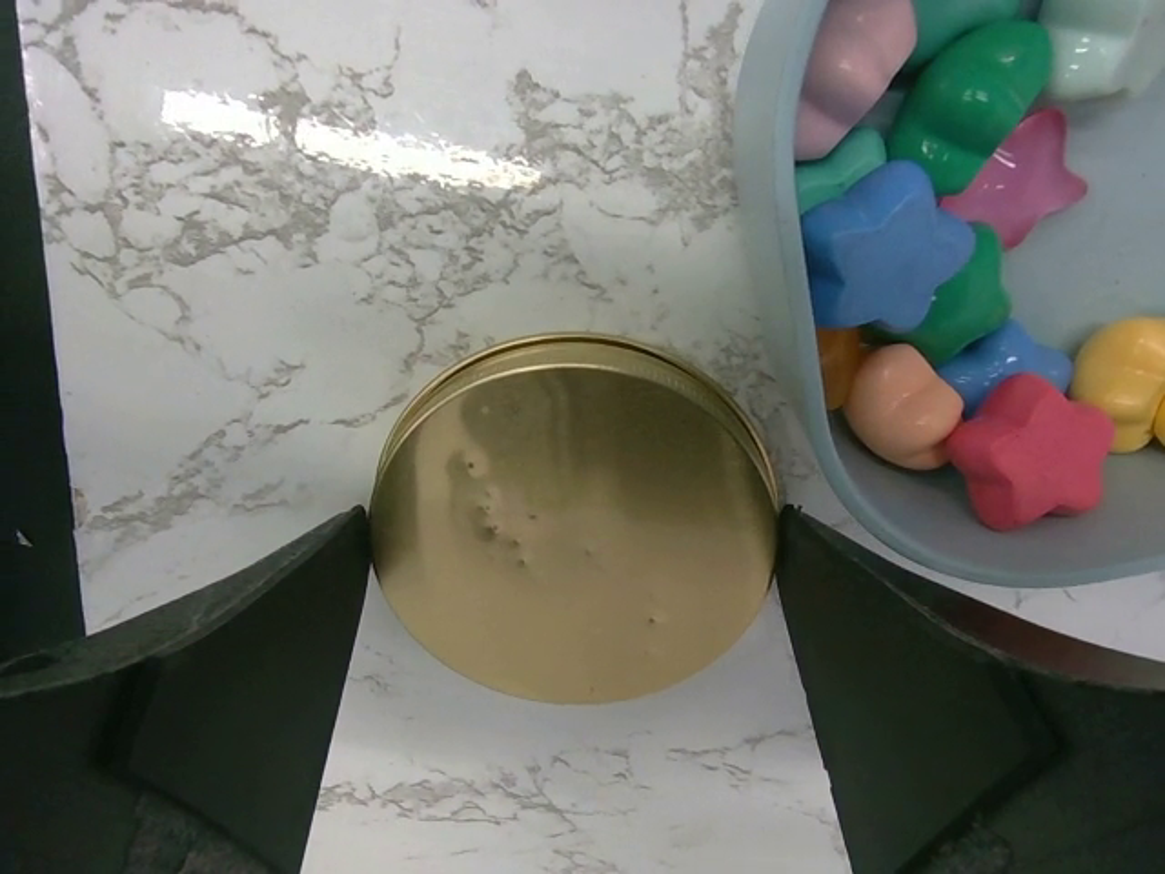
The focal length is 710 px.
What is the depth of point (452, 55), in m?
0.116
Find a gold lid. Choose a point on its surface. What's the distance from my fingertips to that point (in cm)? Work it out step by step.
Where the fingertips would meet: pixel (570, 538), depth: about 14.9 cm
Gold lid: pixel (572, 547), depth: about 13.8 cm
Ahead = object depth - fingertip depth = 13.8 - 14.9 = -1.1 cm
Right of the fingertips: about 0.1 cm
Down from the fingertips: about 0.0 cm
Total distance = sqrt(ahead^2 + right^2 + down^2) = sqrt((-1.1)^2 + 0.1^2 + 0.0^2) = 1.1 cm
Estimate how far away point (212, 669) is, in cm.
8.7
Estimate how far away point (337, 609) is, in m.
0.132
